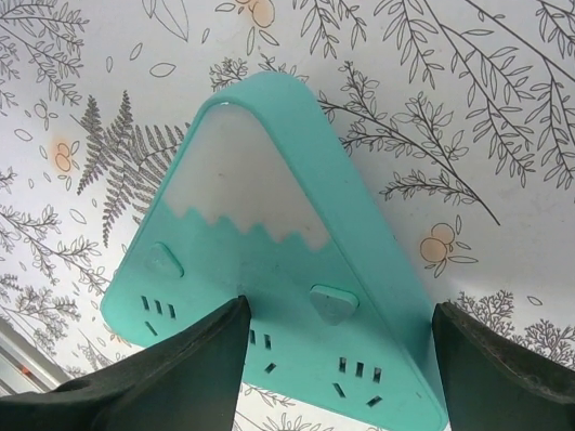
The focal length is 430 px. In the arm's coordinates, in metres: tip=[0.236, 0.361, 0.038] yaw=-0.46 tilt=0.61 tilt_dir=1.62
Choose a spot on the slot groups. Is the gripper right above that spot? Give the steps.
Slot groups: pixel (355, 370)
Where the gripper would land: (341, 309)
Offset right in the picture ≈ 0.008 m
Offset up in the picture ≈ -0.017 m
Picture right, in the arm's axes = (cos(yaw), sin(yaw)) = (cos(-0.46), sin(-0.46)) = (0.896, -0.444)
Picture up, in the arm's axes = (-sin(yaw), cos(yaw)) = (0.444, 0.896)
Move = offset right × picture right + offset up × picture up = 0.008 × (0.896, -0.444) + (-0.017) × (0.444, 0.896) = (0.000, -0.019) m
Goal = tip + move = (0.236, 0.361) + (0.000, -0.019) = (0.236, 0.342) m
Length of the move = √(0.000² + (-0.019)²) = 0.019 m
Lined up (within 0.02 m)? 0.019 < 0.02, so yes
